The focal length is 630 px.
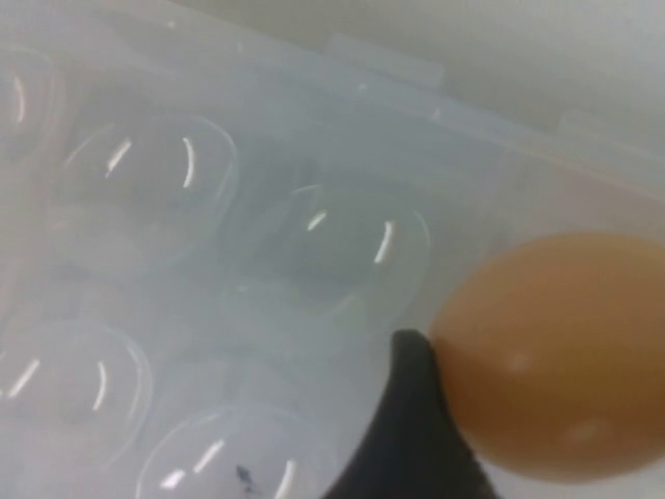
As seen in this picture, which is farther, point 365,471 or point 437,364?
point 437,364

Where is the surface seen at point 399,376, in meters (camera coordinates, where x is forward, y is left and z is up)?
(0.096, -0.012, -0.018)

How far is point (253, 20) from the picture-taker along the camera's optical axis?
0.152 metres

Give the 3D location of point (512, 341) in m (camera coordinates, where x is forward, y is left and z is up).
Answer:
(0.109, -0.033, -0.015)

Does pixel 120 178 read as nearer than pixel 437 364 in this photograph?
No

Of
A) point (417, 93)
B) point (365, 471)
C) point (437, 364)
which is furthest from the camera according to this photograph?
point (417, 93)

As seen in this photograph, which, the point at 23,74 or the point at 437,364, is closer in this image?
the point at 437,364

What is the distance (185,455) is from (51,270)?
0.060m

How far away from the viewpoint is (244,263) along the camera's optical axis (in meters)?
0.154

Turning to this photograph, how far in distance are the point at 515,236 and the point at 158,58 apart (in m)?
0.096

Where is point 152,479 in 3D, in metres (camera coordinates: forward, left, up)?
(0.159, 0.043, -0.056)

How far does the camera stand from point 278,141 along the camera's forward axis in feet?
0.496

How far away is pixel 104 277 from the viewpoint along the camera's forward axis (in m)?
0.163

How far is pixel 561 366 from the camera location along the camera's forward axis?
0.344ft

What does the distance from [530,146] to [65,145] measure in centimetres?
11.6

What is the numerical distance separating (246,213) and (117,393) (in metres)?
0.058

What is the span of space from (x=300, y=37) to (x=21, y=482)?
5.37 inches

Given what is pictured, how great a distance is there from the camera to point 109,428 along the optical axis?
16.3 centimetres

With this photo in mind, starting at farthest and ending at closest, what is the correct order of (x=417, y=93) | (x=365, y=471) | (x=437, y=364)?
1. (x=417, y=93)
2. (x=437, y=364)
3. (x=365, y=471)

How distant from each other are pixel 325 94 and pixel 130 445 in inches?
3.96

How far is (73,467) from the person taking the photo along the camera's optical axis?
0.541ft

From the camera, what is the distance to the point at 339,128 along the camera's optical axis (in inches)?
5.81

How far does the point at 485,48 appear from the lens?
0.140 m
